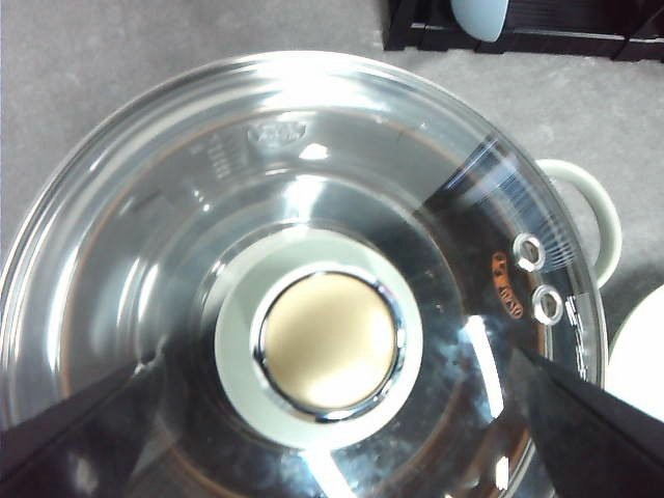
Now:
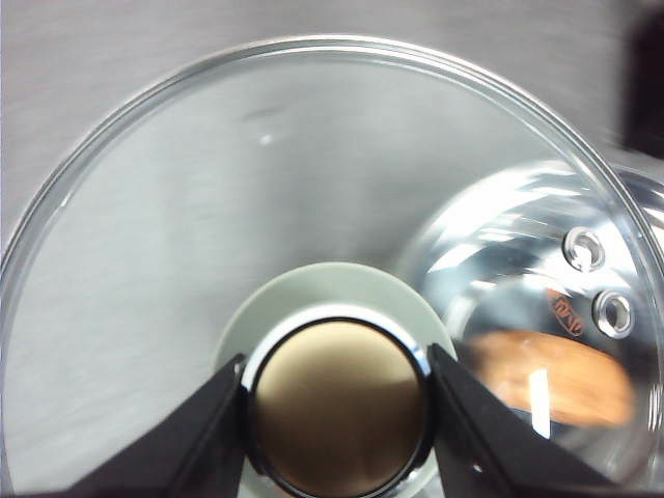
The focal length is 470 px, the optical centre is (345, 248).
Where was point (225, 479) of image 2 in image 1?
on the gripper
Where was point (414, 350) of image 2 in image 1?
moved
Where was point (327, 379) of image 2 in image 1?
moved
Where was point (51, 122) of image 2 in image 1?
out of view
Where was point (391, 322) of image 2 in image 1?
moved
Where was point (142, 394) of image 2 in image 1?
out of view
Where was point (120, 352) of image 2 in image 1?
out of view
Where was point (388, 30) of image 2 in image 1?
out of view
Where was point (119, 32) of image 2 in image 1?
out of view
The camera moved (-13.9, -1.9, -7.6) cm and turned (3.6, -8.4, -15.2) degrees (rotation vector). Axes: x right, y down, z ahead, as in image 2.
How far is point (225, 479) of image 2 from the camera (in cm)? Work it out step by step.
Match in image 1: it moves with the camera, so can't triangulate
Estimated depth ≈ 8.9 cm
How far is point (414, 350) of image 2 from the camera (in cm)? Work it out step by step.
Match in image 1: it moved, so can't triangulate
Estimated depth ≈ 9.9 cm
